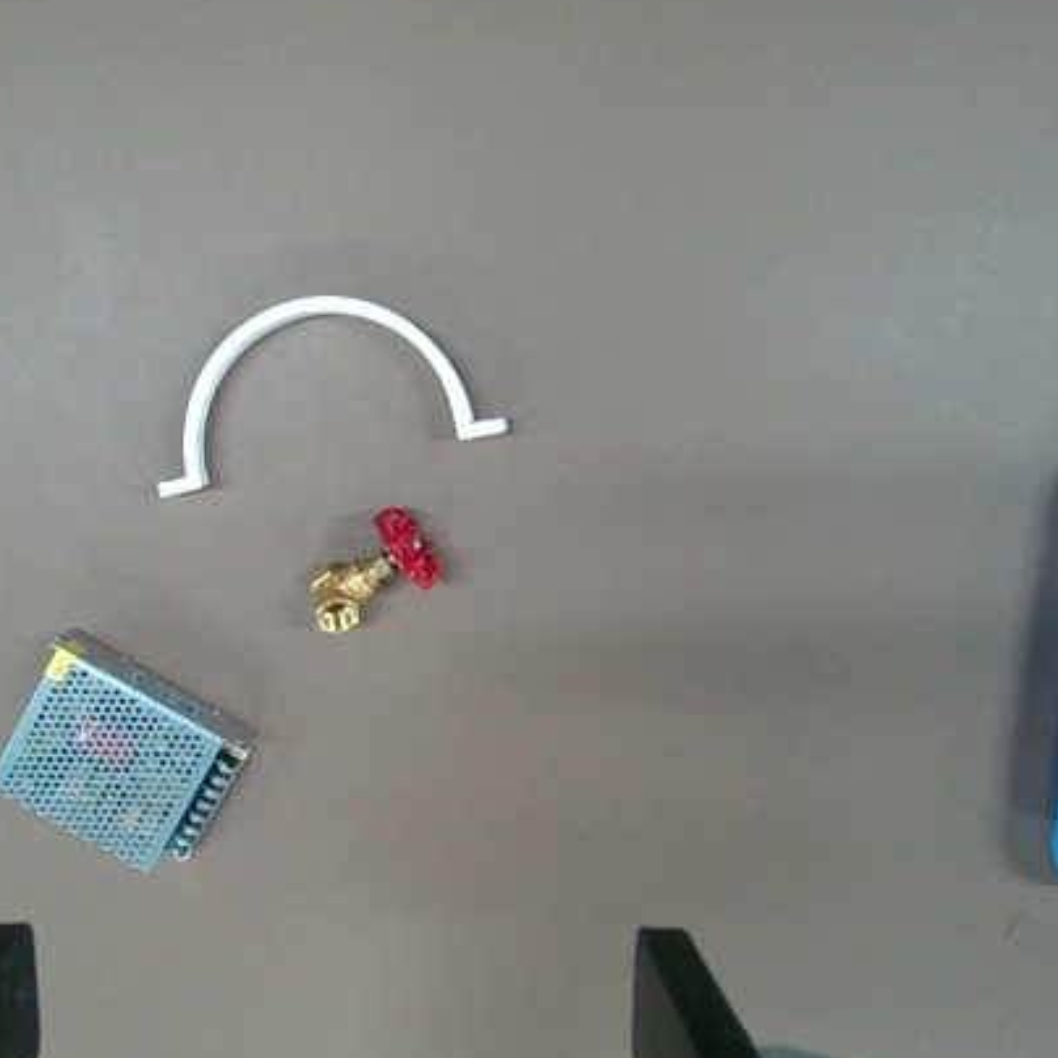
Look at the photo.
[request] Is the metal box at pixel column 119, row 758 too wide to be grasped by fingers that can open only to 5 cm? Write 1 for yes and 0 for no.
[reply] 1
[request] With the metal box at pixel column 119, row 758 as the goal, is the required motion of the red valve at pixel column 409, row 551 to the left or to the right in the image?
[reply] Left
